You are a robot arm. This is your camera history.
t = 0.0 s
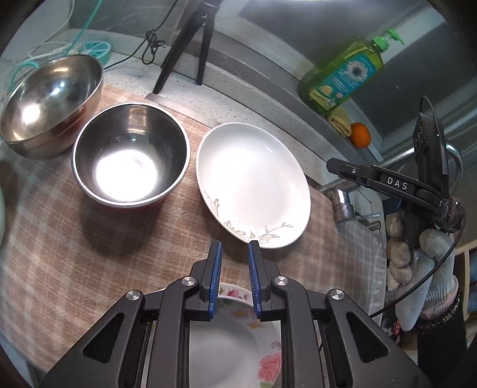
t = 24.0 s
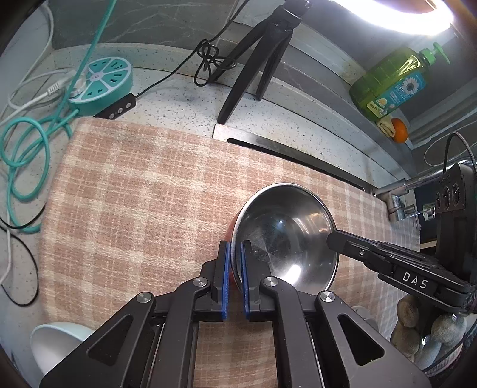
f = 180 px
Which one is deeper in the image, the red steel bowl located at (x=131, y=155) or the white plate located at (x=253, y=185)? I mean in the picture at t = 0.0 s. the white plate
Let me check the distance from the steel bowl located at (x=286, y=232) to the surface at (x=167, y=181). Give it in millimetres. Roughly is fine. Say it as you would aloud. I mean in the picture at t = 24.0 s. one hundred twenty-eight millimetres
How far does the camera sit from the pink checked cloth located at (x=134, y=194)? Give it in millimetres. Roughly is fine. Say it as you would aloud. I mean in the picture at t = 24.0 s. one hundred fifty-seven millimetres
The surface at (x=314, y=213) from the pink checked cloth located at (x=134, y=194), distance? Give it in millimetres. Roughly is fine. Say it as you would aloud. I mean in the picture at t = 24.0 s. one hundred seventy-six millimetres
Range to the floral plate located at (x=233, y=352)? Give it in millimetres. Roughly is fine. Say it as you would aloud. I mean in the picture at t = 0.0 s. one hundred sixty-three millimetres
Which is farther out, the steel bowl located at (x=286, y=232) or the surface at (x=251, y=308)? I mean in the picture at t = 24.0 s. the steel bowl located at (x=286, y=232)
